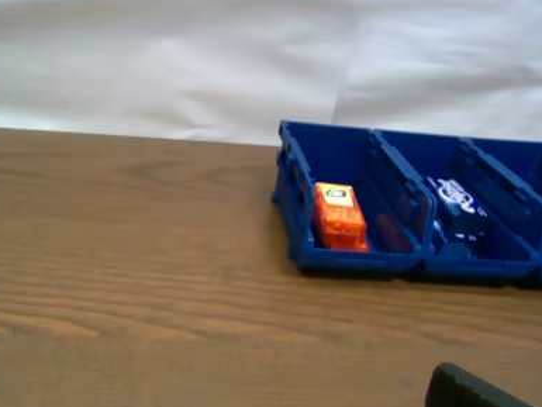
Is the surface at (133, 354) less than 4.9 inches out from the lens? No
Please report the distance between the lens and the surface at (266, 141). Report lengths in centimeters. Maybe 63.6 centimeters.
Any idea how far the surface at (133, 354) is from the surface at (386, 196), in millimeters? My estimate is 272 millimeters.
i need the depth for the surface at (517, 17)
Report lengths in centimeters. Close to 59.4 centimeters.
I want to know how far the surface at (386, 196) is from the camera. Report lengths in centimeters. Roughly 44.8 centimeters from the viewpoint.
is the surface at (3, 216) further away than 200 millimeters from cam Yes
